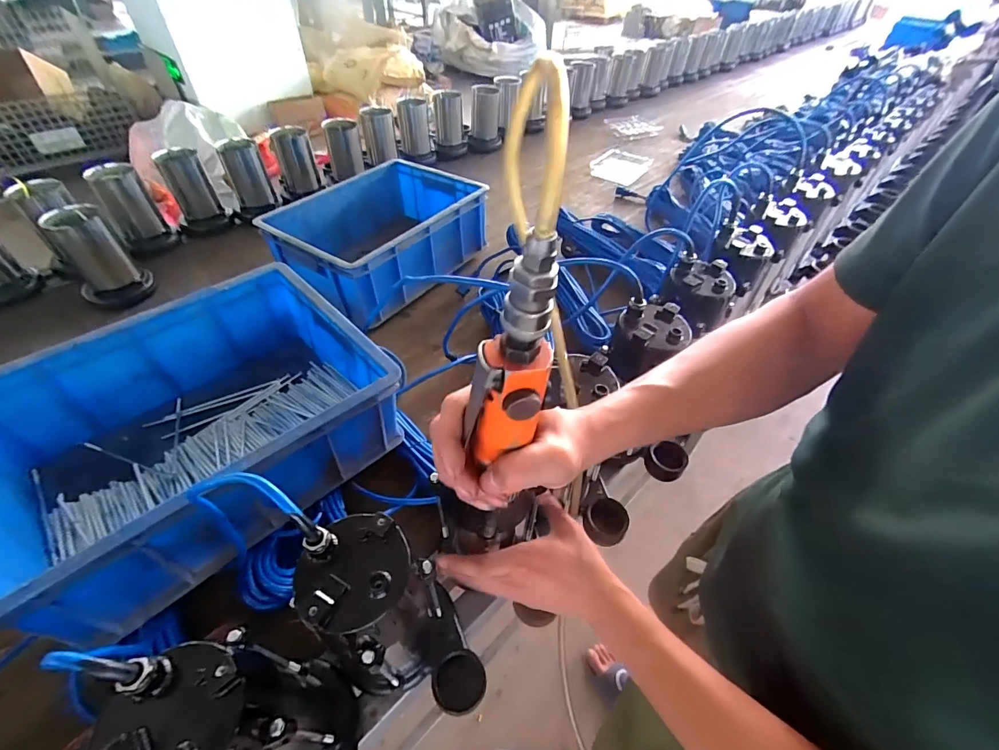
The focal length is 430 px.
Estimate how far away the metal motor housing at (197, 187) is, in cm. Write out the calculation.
Edge pixels: (175, 148), (212, 234)
Physical size ≈ 23.3 cm
Size in the image = √((212 − 175)² + (234 − 148)²) = 94 px
Distance from the camera = focal length × physical size / size in the image = 430 × 23.3 / 94 = 106.6 cm
